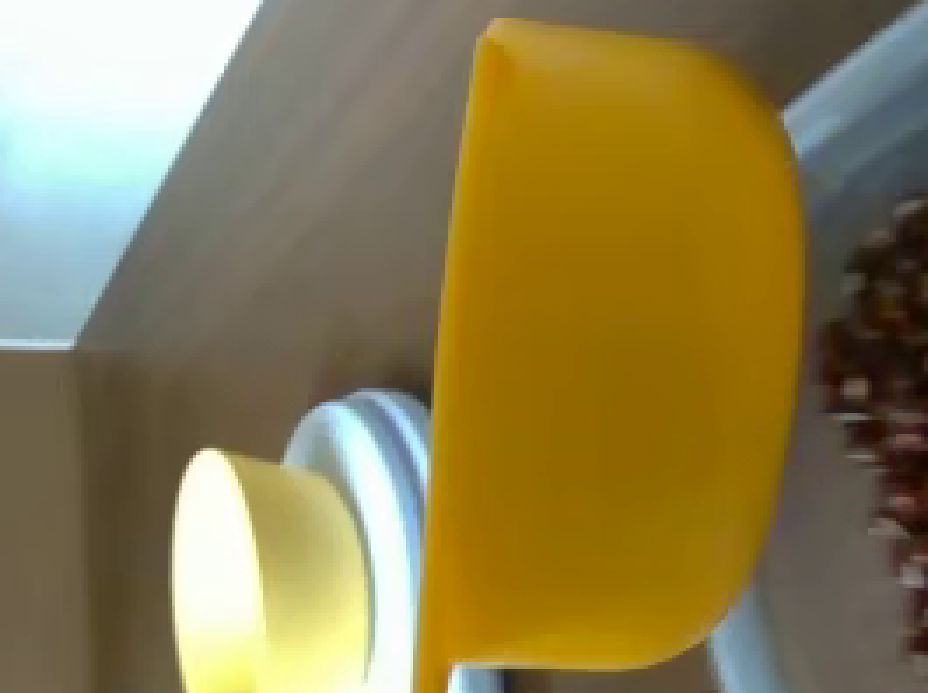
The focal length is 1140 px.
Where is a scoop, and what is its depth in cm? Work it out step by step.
Pixel: (625, 292)
Endpoints: (435, 454), (776, 493)
Size in pixels = √((776 − 435)² + (493 − 454)²) = 343 px
Real size ≈ 3.1 cm
Distance from the camera = focal length × real size / size in pixels = 1140 × 3.1 / 343 = 10.3 cm
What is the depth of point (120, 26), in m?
0.641
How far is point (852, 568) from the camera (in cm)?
19.3
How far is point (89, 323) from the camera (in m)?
1.125
